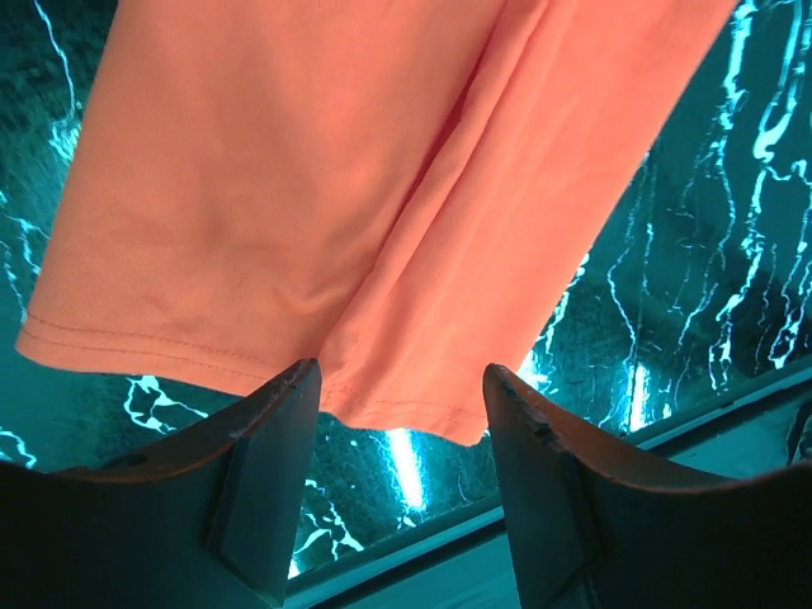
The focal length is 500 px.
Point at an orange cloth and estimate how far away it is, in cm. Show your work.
Location: (371, 187)
Endpoints: (83, 122), (601, 225)
Size in pixels = √((601 - 83)² + (225 - 122)²) = 528 px
Actual size ≈ 21.5 cm
Depth = focal length · actual size / size in pixels = 500 · 21.5 / 528 = 20.4 cm
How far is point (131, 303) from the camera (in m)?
0.178
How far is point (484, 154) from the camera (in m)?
0.199
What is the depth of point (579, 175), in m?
0.223
